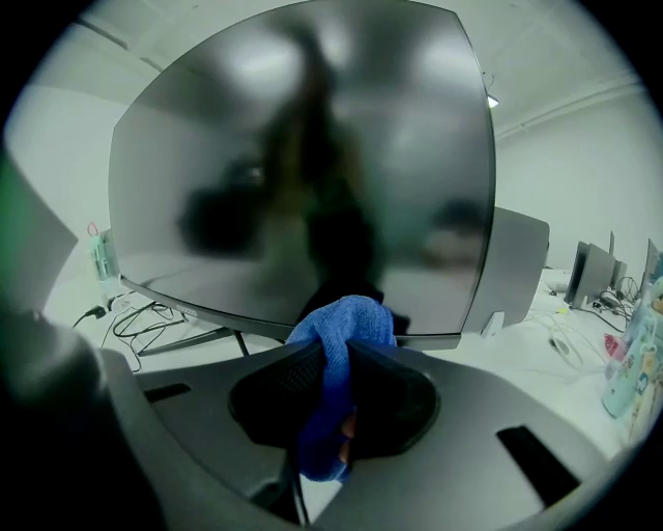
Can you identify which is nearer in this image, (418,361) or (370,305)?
(418,361)

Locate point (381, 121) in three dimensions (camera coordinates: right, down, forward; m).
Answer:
(0.030, -0.096, 0.081)

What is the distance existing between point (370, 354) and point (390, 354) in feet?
0.038

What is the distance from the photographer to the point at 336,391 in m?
0.088

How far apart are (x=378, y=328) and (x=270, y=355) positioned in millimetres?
72

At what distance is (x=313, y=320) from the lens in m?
0.101

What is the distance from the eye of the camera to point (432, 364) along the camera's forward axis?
5.7cm

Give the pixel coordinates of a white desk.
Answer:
(538, 363)

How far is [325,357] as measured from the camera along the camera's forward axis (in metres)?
0.091

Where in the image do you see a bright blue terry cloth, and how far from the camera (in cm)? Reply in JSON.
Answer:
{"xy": [347, 322], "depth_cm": 9.9}

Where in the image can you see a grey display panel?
(513, 263)

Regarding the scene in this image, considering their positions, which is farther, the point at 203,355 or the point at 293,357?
the point at 203,355

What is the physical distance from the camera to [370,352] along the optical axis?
0.080 metres

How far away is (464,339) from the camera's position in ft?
0.708

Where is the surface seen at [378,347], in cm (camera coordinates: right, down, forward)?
(2.4, 4.8, 8.3)

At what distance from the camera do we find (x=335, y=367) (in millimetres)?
89

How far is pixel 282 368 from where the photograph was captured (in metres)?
0.062

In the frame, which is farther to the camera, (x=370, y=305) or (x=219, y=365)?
(x=370, y=305)

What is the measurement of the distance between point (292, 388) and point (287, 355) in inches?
0.68
